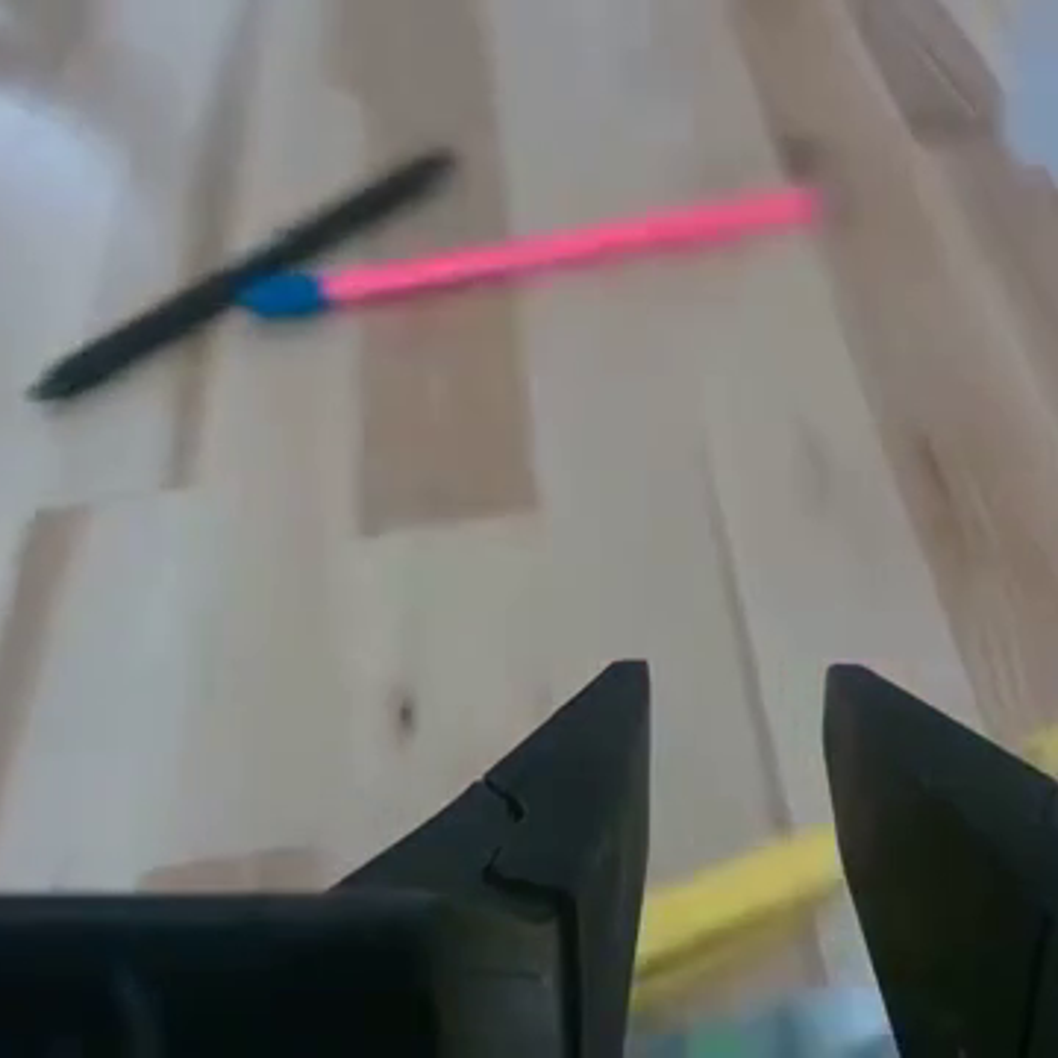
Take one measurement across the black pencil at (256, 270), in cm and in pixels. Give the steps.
Actual span ≈ 14.4 cm
Endpoints: (32, 398), (451, 159)
Span in pixels = √((451 - 32)² + (398 - 159)²) = 482 px
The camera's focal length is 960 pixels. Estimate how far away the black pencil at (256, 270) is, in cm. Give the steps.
Depth = focal length × actual span / span in pixels = 960 × 14.4 / 482 = 28.7 cm
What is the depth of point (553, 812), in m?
0.070
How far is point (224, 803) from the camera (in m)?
0.202
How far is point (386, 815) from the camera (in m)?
0.198
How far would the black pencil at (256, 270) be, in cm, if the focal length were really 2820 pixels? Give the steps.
Depth = focal length × actual span / span in pixels = 2820 × 14.4 / 482 = 84.2 cm
